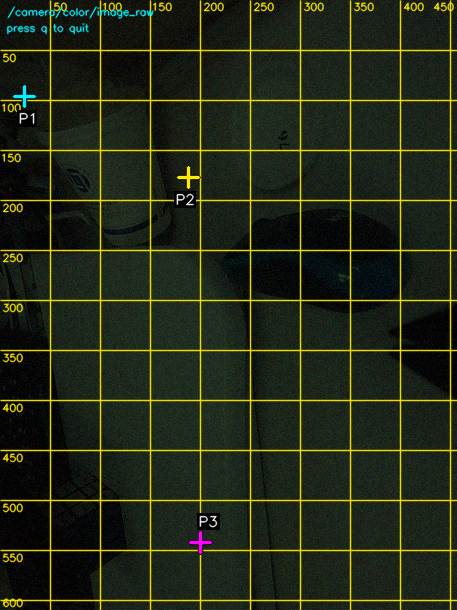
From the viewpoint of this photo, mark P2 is three hundred twenty-seven millimetres away.
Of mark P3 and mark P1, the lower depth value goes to mark P3.
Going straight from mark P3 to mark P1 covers three hundred ninety-nine millimetres.
